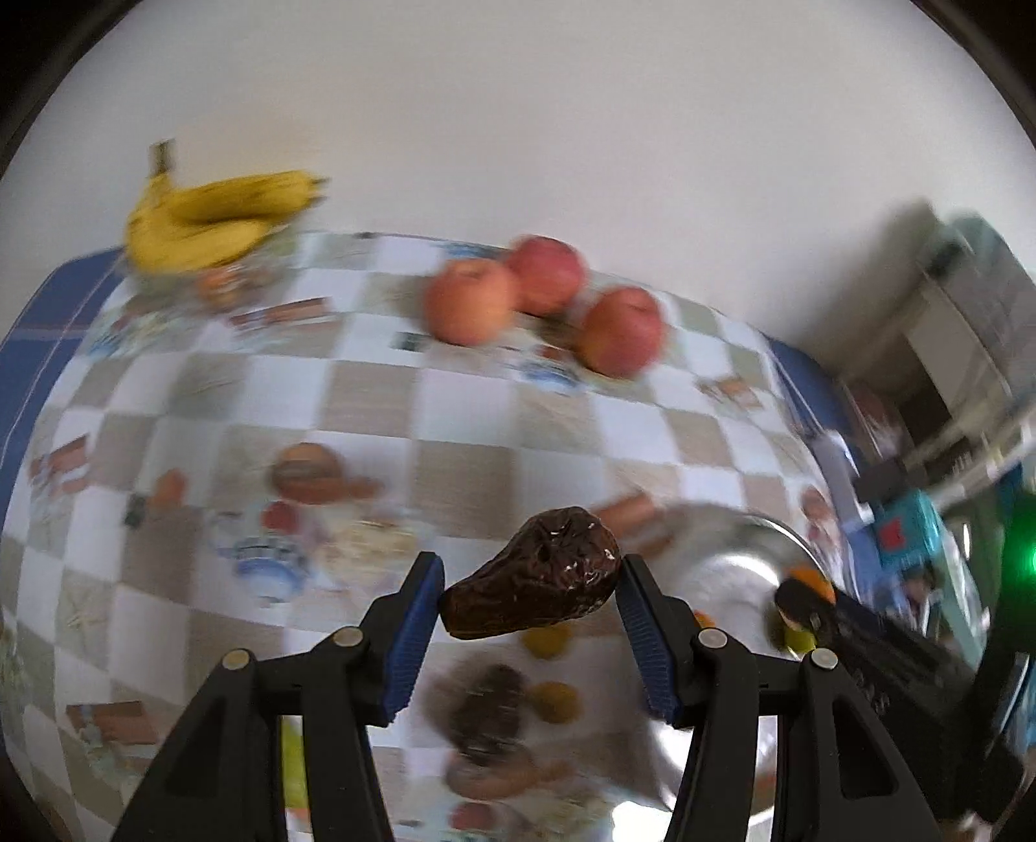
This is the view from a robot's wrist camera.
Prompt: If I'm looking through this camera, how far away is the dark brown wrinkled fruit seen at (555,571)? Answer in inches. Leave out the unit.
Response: 4.1

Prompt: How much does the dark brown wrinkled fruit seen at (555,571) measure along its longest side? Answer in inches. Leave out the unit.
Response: 2.1

